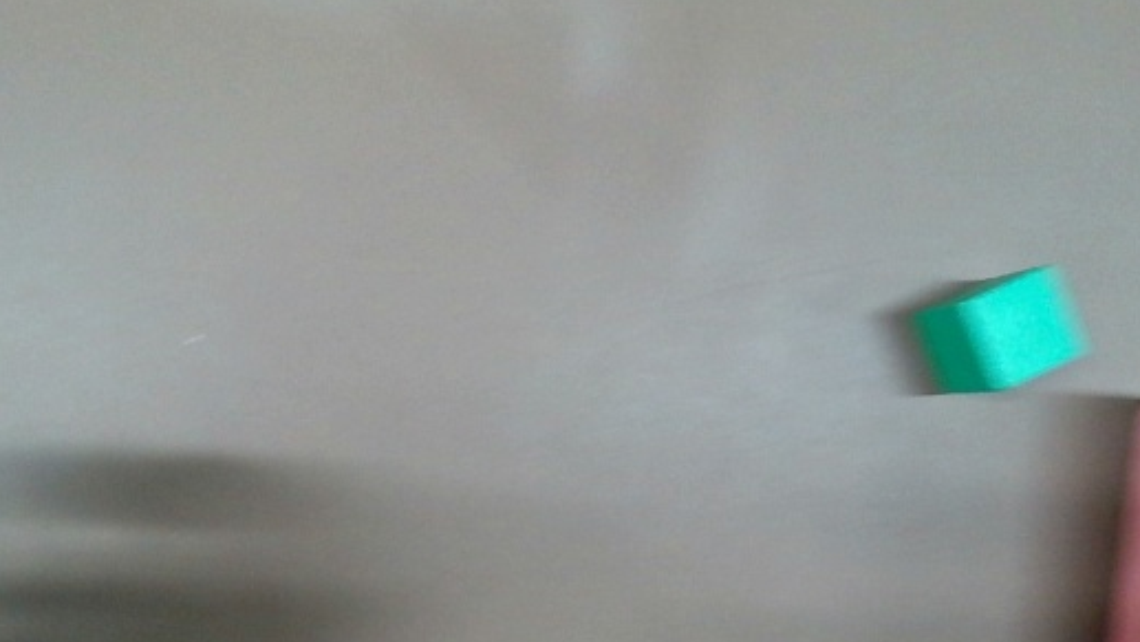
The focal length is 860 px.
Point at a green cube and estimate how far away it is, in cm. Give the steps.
Location: (1008, 327)
Edges: (981, 283), (1020, 383)
Size in the image = √((1020 - 981)² + (383 - 283)²) = 107 px
True size ≈ 5.3 cm
Distance from the camera = focal length × true size / size in the image = 860 × 5.3 / 107 = 42.6 cm
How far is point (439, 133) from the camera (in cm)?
43.3
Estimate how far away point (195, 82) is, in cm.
41.9
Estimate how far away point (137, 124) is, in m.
0.417
